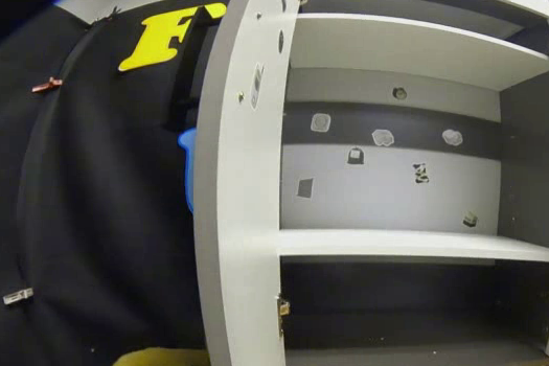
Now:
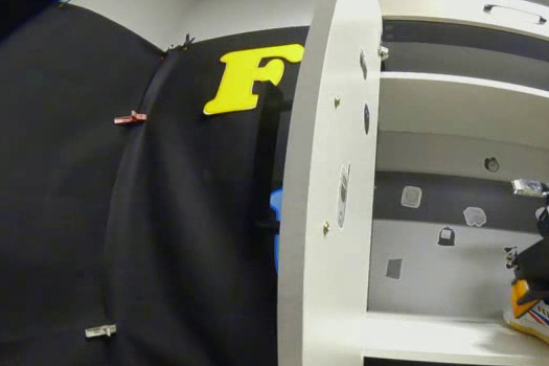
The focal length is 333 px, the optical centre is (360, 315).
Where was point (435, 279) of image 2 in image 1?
[346, 195]
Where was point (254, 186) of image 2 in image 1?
[166, 131]
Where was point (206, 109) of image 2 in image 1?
[121, 66]
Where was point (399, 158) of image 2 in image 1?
[309, 90]
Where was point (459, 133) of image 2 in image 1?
[368, 66]
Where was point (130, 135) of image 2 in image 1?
[45, 100]
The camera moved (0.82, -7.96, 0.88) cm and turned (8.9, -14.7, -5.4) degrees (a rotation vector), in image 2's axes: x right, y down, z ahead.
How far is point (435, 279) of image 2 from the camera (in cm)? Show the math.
Match in image 1: (346, 195)
Lens distortion: too large to triangulate
Depth by eye: about 66.7 cm
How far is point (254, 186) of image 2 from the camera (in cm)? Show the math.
Match in image 1: (166, 131)
Lens distortion: too large to triangulate
Depth by eye: about 75.7 cm
